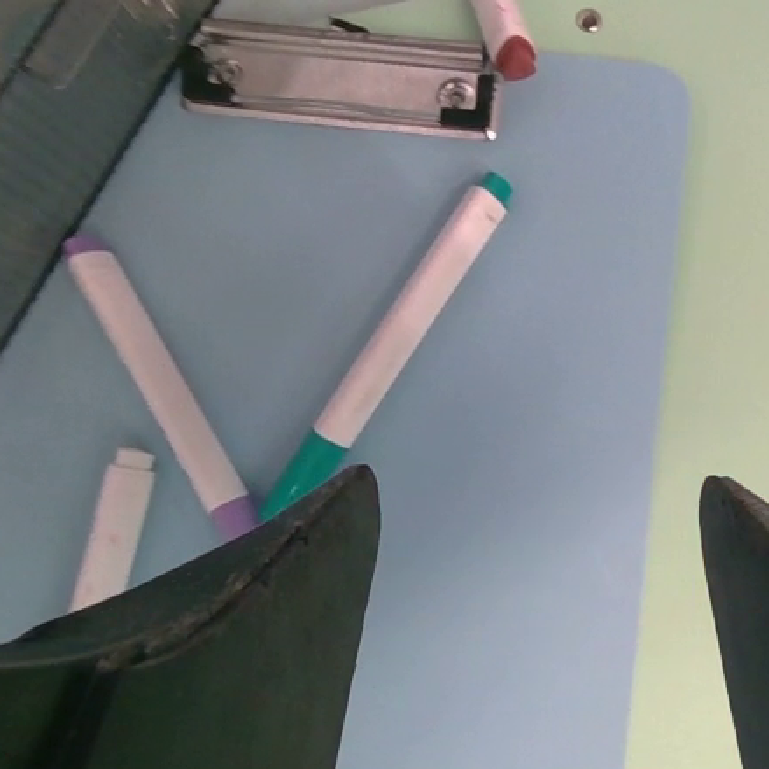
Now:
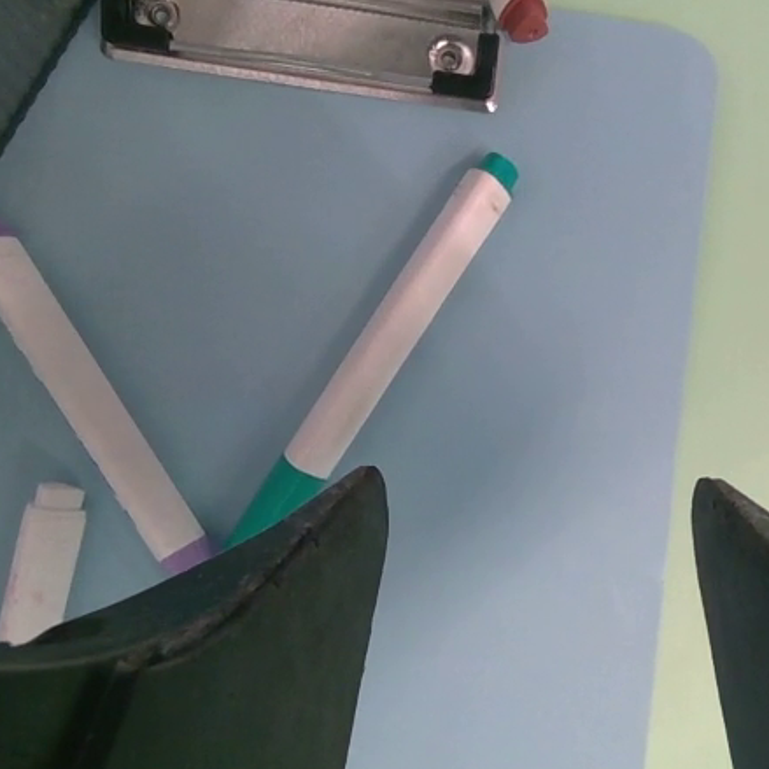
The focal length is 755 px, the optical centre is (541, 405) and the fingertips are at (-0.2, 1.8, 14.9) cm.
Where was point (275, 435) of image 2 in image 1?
[307, 412]
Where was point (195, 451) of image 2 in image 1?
[242, 425]
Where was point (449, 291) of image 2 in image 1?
[452, 290]
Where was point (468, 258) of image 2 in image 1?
[469, 261]
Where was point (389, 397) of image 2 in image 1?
[400, 383]
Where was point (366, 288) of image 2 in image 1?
[385, 289]
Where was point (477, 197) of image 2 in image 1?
[475, 208]
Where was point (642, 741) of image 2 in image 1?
[623, 720]
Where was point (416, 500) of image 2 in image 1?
[417, 485]
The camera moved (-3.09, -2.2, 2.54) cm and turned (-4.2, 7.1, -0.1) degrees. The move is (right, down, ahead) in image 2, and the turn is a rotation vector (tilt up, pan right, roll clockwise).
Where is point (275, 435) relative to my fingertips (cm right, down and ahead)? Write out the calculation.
Match in image 1: (307, 412)
Lens distortion: small
With the camera's turn undone = (307, 412) rotated by (4.2, -7.1, 0.1) degrees = (199, 355)
Disparity in y = 355 - 435 = -80 px
Pixels from centre = 355 - 405 = -50 px
Depth = (focal length × move down - pixels from centre × move ahead) / disparity = (755 × (-2.2) - (-50) × 2.54) / (-80) = (-1661 - (-127)) / (-80) = -1534 / (-80) = 19.2 cm
Right of the camera = (x - centre x) × depth / focal length = (275 - 541) × 19.2 / 755 = -6.8 cm
Down from the camera = (y - centre y) × depth / focal length = (435 - 405) × 19.2 / 755 = 0.8 cm
From the fingertips = (right, down, depth) - fingertips = (-6.8, 0.8, 19.2) - (-0.2, 1.8, 14.9) = (-6.6, -1.0, 4.3) cm
Is that point where the fingertips would close? no
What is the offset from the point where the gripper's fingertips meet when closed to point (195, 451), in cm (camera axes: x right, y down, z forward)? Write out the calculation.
Match in image 1: (242, 425)
Lens distortion: small
With the camera's turn undone = (242, 425) rotated by (4.2, -7.1, 0.1) degrees = (127, 368)
Disparity in y = 368 - 451 = -83 px
Pixels from centre = 368 - 405 = -37 px
Depth = (focal length × move down - pixels from centre × move ahead) / disparity = (755 × (-2.2) - (-37) × 2.54) / (-83) = (-1661 - (-93.98)) / (-83) = -1567.02 / (-83) = 18.9 cm
Right of the camera = (x - centre x) × depth / focal length = (195 - 541) × 18.9 / 755 = -8.7 cm
Down from the camera = (y - centre y) × depth / focal length = (451 - 405) × 18.9 / 755 = 1.2 cm
From the fingertips = (right, down, depth) - fingertips = (-8.7, 1.2, 18.9) - (-0.2, 1.8, 14.9) = (-8.5, -0.6, 4.0) cm
Is that point where the fingertips would close? no
